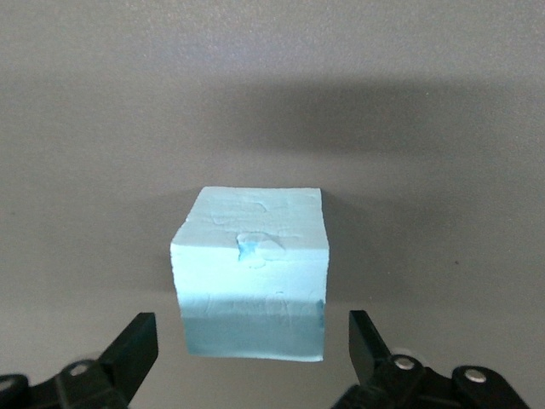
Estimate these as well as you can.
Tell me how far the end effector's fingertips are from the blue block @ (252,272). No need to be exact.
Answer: 0.06 m
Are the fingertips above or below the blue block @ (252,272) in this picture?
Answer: below
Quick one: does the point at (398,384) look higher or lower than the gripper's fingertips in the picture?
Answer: lower
